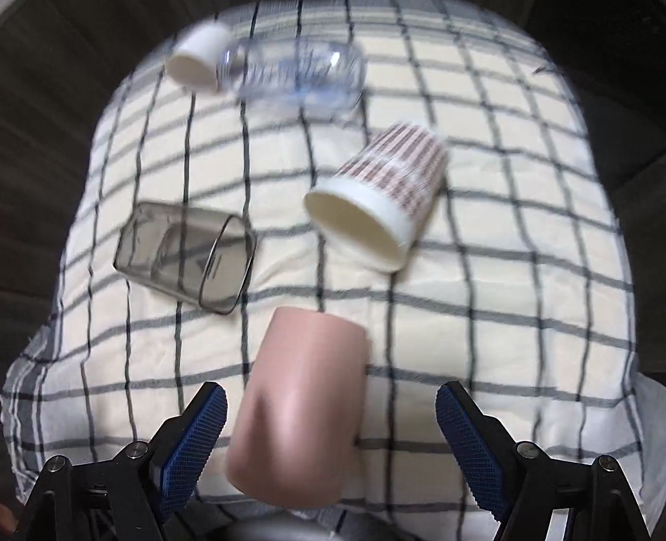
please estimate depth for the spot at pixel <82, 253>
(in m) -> 0.261 meters
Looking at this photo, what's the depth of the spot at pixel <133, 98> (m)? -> 0.312 meters
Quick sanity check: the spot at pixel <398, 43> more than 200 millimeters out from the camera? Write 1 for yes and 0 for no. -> 1
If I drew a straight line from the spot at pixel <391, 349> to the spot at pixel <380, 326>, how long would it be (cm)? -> 1.8 centimeters
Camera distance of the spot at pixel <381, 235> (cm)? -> 17.3 centimeters
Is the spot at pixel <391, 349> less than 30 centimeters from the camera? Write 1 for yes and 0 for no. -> 1
